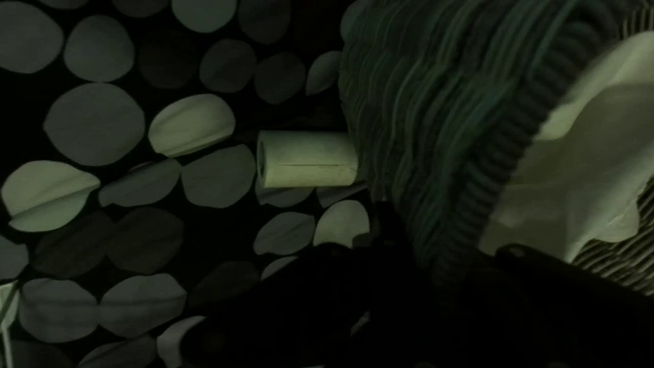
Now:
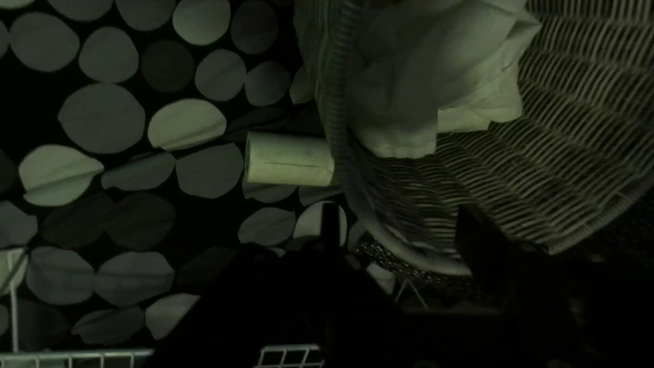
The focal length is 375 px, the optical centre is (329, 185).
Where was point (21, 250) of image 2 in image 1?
[11, 285]
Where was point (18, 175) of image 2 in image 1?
[2, 199]
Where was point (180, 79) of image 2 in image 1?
[182, 74]
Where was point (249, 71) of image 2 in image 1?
[260, 62]
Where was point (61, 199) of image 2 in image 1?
[53, 222]
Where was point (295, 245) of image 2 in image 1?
[316, 252]
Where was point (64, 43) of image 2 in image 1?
[45, 37]
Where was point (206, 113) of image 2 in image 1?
[213, 111]
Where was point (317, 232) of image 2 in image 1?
[338, 235]
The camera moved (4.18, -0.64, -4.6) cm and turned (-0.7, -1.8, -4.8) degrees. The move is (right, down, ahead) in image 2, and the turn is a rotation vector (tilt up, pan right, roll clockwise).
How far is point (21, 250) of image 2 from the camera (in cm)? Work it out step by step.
Same point in image 1: (11, 285)
Lens distortion: small
Corrected for the turn = (11, 285) rotated by (0.7, 1.8, 4.8) degrees = (25, 252)
Shift in x = 25 - 21 = 4 px, too small to triangulate
Depth ≈ 46.6 cm
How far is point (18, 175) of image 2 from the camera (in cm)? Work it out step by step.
Same point in image 1: (2, 199)
Lens distortion: small
Corrected for the turn = (2, 199) rotated by (0.7, 1.8, 4.8) degrees = (22, 168)
Shift in y = 168 - 175 = -7 px, too small to triangulate
Depth ≈ 41.2 cm
